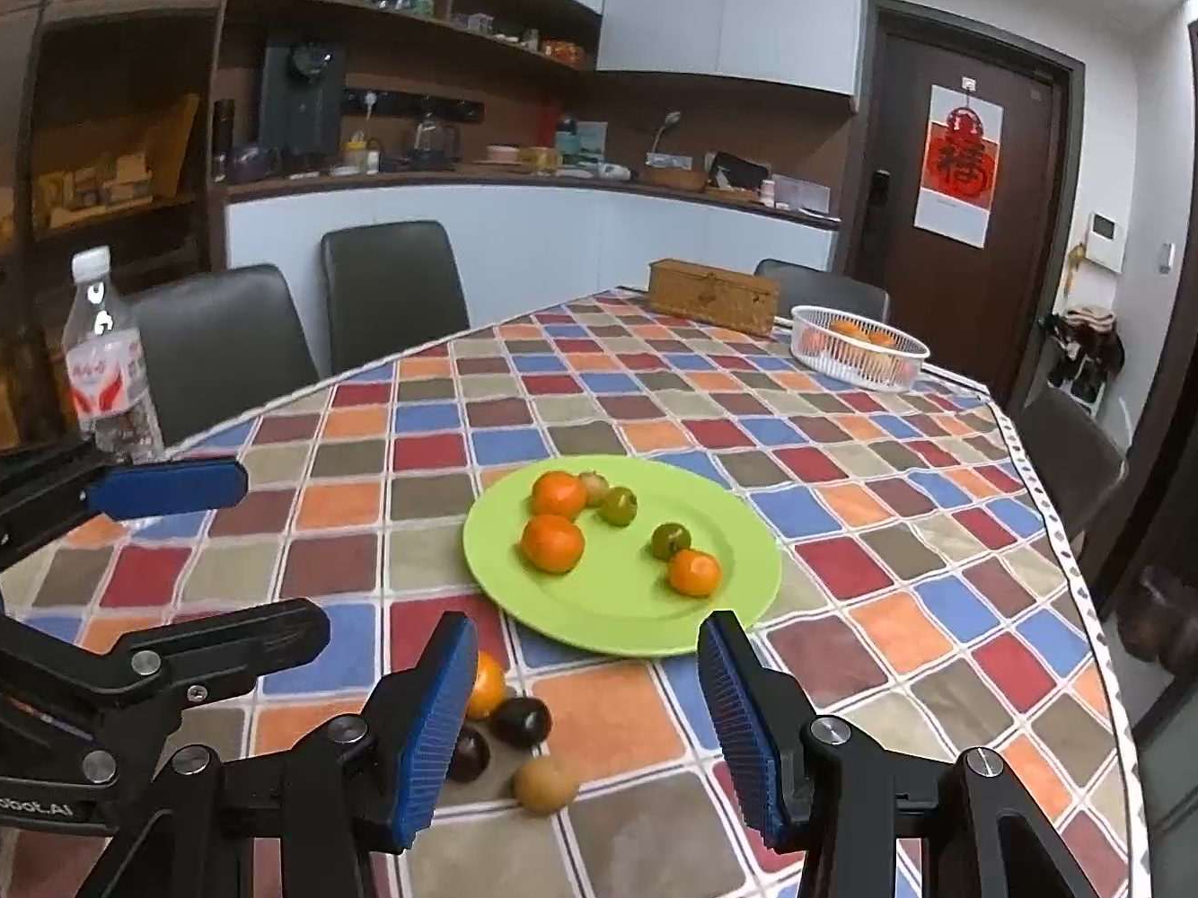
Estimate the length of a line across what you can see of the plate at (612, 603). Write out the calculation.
Real size: about 21.5 cm
Edge pixels: (463, 547), (781, 565)
Size in pixels = sqrt((781 - 463)^2 + (565 - 547)^2) = 319 px
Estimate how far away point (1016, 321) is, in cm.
179.9
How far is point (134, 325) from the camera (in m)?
0.65
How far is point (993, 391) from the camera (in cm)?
195.5
